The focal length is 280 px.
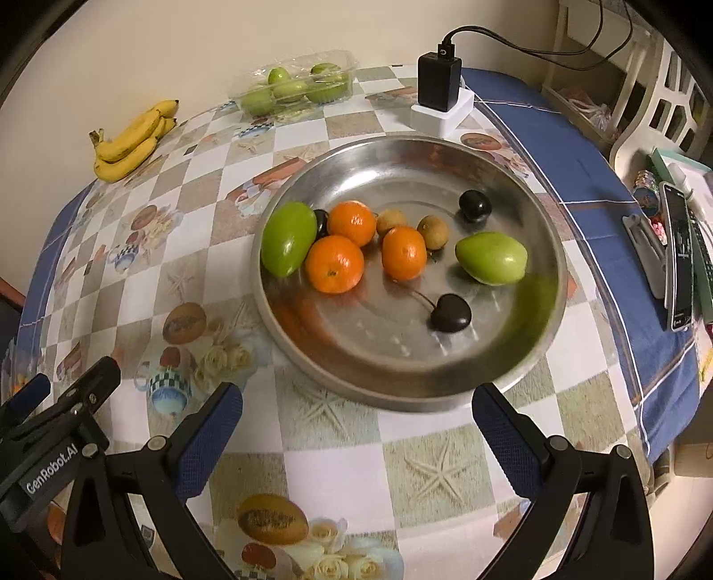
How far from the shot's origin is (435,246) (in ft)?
0.62

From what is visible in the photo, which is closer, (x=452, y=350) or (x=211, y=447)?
(x=211, y=447)

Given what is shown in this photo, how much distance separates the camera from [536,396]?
0.503 feet

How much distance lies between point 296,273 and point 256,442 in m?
0.13

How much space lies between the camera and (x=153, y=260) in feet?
0.78

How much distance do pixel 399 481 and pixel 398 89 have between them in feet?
1.53

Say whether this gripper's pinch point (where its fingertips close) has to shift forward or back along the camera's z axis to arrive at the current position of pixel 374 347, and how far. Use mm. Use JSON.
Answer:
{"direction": "forward", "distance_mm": 51}

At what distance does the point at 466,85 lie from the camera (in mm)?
315

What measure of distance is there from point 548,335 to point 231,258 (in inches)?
9.89

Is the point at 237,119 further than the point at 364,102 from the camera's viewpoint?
Yes

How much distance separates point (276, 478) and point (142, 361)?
16.3 centimetres

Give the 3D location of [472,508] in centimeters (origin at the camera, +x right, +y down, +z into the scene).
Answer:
(7.5, 12.8, 12.8)

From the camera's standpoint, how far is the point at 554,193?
0.711 ft

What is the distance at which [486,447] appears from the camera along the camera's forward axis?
0.477 ft

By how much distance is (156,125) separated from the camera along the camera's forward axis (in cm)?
32.0

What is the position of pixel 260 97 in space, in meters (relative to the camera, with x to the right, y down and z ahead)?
(-0.132, -0.289, 0.280)

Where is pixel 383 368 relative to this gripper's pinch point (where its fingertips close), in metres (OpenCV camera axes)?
(0.017, 0.003, 0.043)

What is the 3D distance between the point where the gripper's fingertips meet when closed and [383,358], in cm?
5.0

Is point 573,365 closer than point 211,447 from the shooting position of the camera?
No

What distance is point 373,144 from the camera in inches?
8.50

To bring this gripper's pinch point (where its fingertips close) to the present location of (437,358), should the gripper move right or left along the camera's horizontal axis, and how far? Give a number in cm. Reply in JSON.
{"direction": "right", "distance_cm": 5.3}

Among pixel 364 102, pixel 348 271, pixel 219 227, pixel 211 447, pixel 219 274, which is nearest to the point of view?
pixel 211 447

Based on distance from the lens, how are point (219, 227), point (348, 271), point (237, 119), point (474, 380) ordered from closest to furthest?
point (474, 380) < point (348, 271) < point (219, 227) < point (237, 119)

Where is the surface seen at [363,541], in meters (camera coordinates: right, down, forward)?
(0.005, 0.148, 0.126)

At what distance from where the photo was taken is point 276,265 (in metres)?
0.17

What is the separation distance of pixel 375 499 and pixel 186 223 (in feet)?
1.01

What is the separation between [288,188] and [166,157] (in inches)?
12.53
